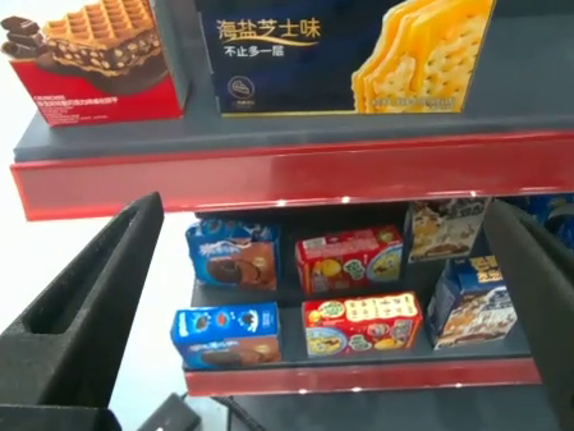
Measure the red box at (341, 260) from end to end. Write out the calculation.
Real size ≈ 15.1 cm
Edge pixels: (298, 268), (402, 251)
Size in the image = √((402 − 298)² + (268 − 251)²) = 105 px
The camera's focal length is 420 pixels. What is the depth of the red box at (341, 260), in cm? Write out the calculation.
Distance from the camera = focal length × real size ÷ size in the image = 420 × 15.1 ÷ 105 = 60.4 cm
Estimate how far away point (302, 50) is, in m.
0.239
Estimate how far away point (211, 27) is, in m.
0.231
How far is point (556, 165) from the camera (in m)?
0.270
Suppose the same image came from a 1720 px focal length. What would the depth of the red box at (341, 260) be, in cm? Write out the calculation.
Distance from the camera = focal length × real size ÷ size in the image = 1720 × 15.1 ÷ 105 = 247.4 cm
